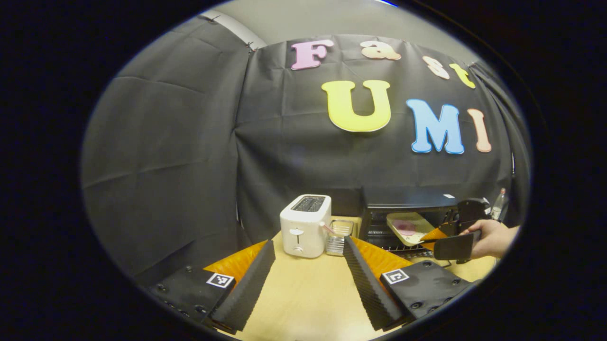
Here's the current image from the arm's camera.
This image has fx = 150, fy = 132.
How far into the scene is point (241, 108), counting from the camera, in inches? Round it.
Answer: around 32 in
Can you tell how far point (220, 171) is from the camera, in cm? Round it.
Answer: around 66 cm
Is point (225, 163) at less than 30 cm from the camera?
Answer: no
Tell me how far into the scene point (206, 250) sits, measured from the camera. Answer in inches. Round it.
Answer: around 21 in
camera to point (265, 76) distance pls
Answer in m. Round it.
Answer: around 0.78 m
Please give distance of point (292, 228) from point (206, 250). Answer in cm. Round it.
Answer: around 50 cm
